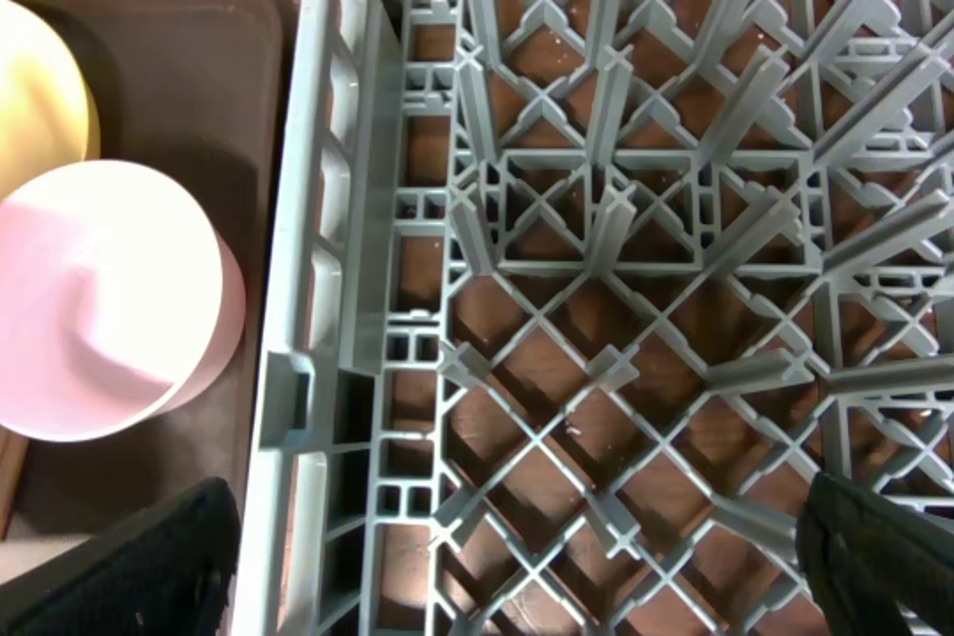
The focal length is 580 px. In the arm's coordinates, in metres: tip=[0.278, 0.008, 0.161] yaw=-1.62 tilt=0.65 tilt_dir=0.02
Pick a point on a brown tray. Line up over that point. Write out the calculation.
Brown tray: at (179, 55)
Going straight down, the gripper lands at: (530, 474)
Error right in the picture ≈ -0.191 m
Error up in the picture ≈ 0.220 m
Picture right, in the arm's axes = (cos(yaw), sin(yaw)) = (cos(-1.62), sin(-1.62)) = (-0.049, -0.999)
Picture up, in the arm's axes = (-sin(yaw), cos(yaw)) = (0.999, -0.049)
Move = error right * picture right + error up * picture up = -0.191 * (-0.049, -0.999) + 0.220 * (0.999, -0.049) = (0.229, 0.180) m
Goal = tip + move = (0.278, 0.008) + (0.229, 0.180) = (0.507, 0.188) m
Distance to move = sqrt(0.229^2 + 0.180^2) = 0.291 m
Lined up before moving (within 0.02 m)? 0.291 >= 0.02, so no
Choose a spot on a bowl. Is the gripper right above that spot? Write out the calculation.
Bowl: at (96, 292)
Going straight down, the gripper lands at: (530, 474)
Error right in the picture ≈ -0.214 m
Error up in the picture ≈ 0.086 m
Picture right, in the arm's axes = (cos(yaw), sin(yaw)) = (cos(-1.62), sin(-1.62)) = (-0.049, -0.999)
Picture up, in the arm's axes = (-sin(yaw), cos(yaw)) = (0.999, -0.049)
Move = error right * picture right + error up * picture up = -0.214 * (-0.049, -0.999) + 0.086 * (0.999, -0.049) = (0.096, 0.210) m
Goal = tip + move = (0.278, 0.008) + (0.096, 0.210) = (0.374, 0.218) m
Distance to move = sqrt(0.096^2 + 0.210^2) = 0.231 m
Lined up (within 0.02 m)? 0.231 >= 0.02, so no
